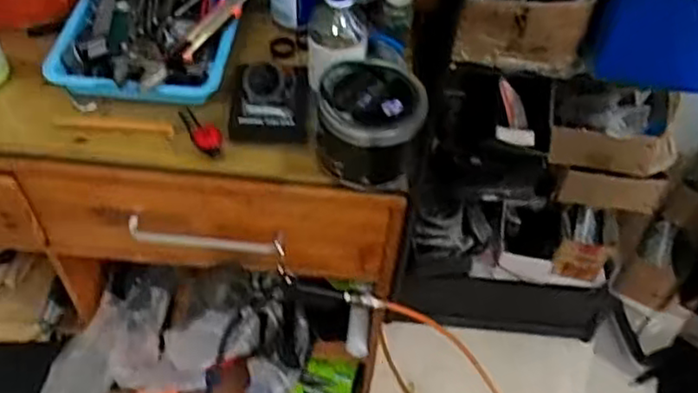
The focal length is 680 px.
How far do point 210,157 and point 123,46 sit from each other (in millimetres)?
178

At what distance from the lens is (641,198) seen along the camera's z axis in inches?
49.35

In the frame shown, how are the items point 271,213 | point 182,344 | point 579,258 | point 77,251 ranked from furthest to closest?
point 579,258 > point 182,344 > point 77,251 > point 271,213

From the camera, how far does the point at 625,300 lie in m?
1.481

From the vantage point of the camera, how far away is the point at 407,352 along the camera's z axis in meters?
1.528

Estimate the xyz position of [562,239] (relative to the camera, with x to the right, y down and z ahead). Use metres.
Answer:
(0.445, 0.089, 1.412)

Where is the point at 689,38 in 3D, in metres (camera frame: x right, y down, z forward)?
(0.468, -0.217, 0.930)

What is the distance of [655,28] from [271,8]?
0.544 meters

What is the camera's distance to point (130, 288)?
3.804ft

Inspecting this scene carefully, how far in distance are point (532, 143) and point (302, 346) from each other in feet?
1.698

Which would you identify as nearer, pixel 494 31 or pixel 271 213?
pixel 271 213

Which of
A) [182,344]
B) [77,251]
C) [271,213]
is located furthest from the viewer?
[182,344]

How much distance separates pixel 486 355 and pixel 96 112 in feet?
3.397

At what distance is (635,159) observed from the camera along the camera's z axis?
1128 mm

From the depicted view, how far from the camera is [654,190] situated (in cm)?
121.2

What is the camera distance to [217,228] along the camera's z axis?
35.01 inches

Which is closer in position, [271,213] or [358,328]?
[271,213]

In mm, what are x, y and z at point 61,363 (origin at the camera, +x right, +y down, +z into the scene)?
(-504, 293, 1190)

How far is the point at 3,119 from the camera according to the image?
942mm

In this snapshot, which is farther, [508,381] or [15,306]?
[508,381]

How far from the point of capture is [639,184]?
1.244 meters

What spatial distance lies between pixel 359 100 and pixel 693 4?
0.472 metres

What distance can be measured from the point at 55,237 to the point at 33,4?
0.325 m
